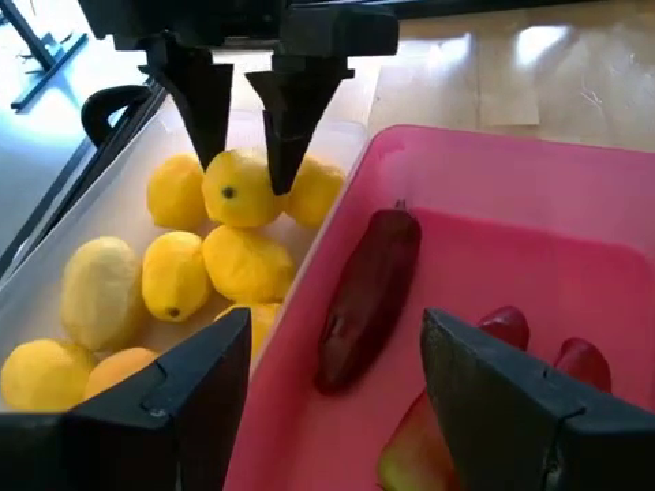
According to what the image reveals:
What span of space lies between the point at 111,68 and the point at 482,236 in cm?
260.9

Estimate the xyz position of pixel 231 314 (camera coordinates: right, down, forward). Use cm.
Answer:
(-2.1, 1.5, 9.4)

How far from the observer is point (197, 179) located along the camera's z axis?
1.093ft

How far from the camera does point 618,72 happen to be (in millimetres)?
384

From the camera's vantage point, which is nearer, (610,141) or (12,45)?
(610,141)

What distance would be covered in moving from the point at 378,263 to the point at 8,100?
2.875 metres

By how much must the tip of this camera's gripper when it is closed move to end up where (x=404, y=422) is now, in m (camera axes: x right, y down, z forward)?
(0.034, 0.065, 0.105)

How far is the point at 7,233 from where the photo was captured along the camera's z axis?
5.556 feet

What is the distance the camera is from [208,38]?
0.769ft

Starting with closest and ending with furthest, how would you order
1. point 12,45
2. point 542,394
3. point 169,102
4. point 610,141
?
point 542,394
point 610,141
point 169,102
point 12,45

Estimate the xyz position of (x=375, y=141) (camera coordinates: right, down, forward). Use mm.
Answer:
(31, -68, 292)

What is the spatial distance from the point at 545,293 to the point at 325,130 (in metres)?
0.232

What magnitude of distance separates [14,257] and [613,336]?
6.280 ft

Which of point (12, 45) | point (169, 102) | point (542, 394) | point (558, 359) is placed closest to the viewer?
point (542, 394)

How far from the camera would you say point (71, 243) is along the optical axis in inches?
14.19

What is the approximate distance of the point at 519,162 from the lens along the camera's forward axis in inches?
10.83

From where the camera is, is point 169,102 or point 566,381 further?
point 169,102

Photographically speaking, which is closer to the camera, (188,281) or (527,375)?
(527,375)

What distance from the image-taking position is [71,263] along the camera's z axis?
0.288m

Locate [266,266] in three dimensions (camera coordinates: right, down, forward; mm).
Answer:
(-38, 13, 276)

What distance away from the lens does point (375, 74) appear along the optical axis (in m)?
0.447

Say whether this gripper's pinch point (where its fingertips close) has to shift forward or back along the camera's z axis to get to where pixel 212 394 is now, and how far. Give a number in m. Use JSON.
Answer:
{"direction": "back", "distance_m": 0.041}

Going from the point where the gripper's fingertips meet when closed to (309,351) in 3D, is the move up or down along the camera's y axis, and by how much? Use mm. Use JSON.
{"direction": "down", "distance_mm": 42}

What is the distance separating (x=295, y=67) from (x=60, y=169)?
2.057 m

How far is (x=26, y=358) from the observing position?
255mm

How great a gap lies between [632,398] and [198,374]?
9.82 inches

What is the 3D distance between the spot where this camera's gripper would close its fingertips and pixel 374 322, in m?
0.150
